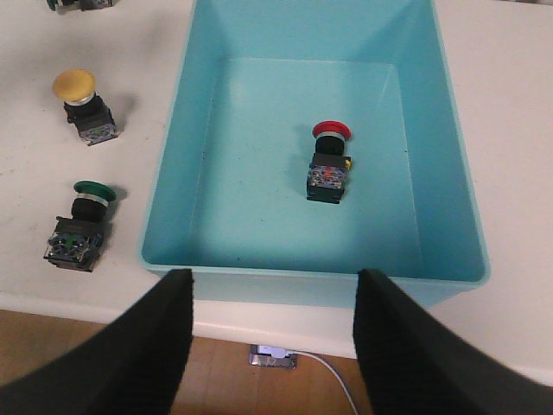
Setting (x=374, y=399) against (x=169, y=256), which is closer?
(x=374, y=399)

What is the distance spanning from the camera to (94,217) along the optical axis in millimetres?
387

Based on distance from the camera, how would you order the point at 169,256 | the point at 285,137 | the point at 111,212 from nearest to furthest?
1. the point at 169,256
2. the point at 111,212
3. the point at 285,137

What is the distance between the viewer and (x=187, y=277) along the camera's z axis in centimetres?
10.6

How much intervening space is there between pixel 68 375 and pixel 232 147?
0.392 m

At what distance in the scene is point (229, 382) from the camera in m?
1.073

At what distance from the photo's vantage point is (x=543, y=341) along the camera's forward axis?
0.362 m

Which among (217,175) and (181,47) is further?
(181,47)

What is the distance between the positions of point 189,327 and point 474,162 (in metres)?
0.416

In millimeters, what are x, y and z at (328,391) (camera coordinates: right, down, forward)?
(136, 478, 1057)

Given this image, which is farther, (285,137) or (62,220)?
(285,137)

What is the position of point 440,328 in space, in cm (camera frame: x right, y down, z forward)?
(3.3, 2.6, 8.4)

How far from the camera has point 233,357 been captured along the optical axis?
3.623ft

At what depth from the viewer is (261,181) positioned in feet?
1.409

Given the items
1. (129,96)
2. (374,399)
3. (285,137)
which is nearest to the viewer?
(374,399)

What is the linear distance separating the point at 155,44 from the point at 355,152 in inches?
11.09

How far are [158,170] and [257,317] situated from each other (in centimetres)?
15.2

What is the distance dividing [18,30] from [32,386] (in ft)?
1.966

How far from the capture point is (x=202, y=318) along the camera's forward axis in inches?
14.46

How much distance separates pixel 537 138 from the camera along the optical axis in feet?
1.523

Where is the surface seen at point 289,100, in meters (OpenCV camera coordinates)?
(0.018, -0.109, 0.482)

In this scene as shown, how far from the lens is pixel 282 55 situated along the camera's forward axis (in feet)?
1.665

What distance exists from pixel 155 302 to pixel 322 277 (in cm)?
20.0
